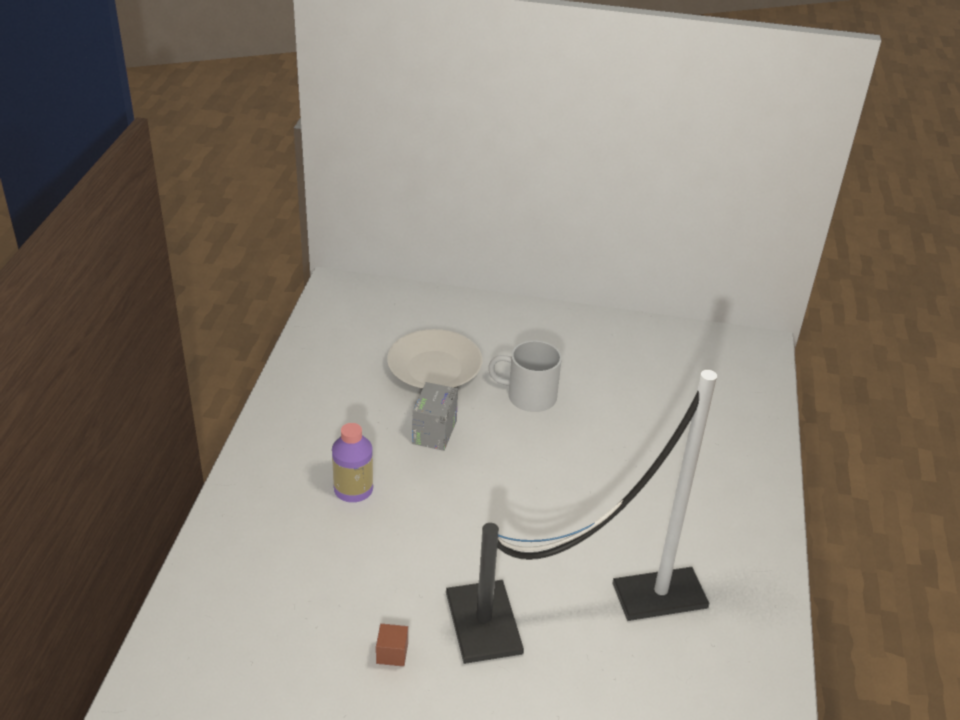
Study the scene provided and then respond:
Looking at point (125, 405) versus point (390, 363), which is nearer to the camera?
point (390, 363)

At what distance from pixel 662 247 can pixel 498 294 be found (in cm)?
31.6

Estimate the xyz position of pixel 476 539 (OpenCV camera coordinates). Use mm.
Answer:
(-5, 258, 1640)

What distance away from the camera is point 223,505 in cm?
166.9

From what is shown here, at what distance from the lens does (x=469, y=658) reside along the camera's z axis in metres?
1.47

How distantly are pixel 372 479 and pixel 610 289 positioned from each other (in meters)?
0.63

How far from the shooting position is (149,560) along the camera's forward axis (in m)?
2.35

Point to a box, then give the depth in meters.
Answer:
(434, 416), 1.737 meters

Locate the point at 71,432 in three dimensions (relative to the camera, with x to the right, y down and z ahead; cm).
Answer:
(-68.7, 12.2, 191.7)

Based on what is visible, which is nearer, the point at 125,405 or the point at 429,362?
the point at 429,362

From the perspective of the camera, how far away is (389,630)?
1464 millimetres

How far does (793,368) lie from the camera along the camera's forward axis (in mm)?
1975

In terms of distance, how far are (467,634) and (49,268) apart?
863mm

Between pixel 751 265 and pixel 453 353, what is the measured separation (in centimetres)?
54.1

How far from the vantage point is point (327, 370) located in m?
1.92

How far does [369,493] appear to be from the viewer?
1.69 m

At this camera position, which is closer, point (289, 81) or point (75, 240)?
point (75, 240)

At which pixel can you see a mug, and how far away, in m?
(530, 383), 1.821 m

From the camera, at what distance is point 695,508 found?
1706 mm
